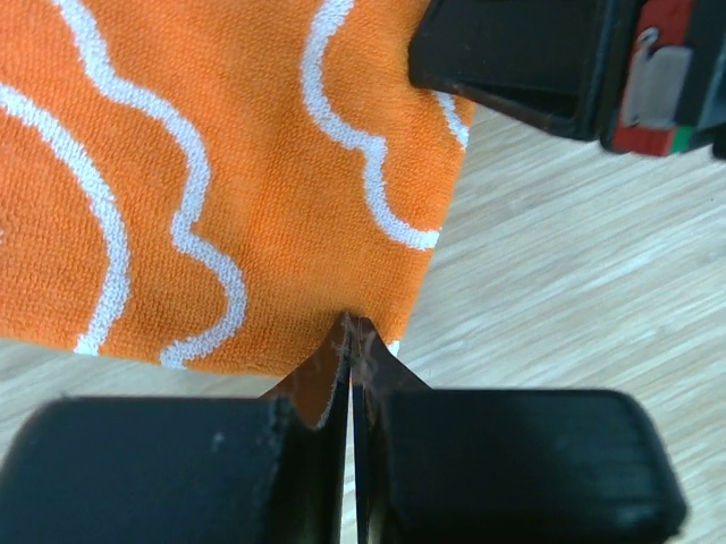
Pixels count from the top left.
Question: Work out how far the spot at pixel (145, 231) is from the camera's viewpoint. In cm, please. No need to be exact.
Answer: It's roughly 12 cm from the lens.

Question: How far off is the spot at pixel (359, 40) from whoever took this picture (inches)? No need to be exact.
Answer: Maybe 5 in.

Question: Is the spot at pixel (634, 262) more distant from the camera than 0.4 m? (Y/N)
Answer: N.

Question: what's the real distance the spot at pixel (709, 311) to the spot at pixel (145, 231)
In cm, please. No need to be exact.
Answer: Approximately 21 cm.

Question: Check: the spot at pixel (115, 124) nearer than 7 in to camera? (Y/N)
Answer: Y.

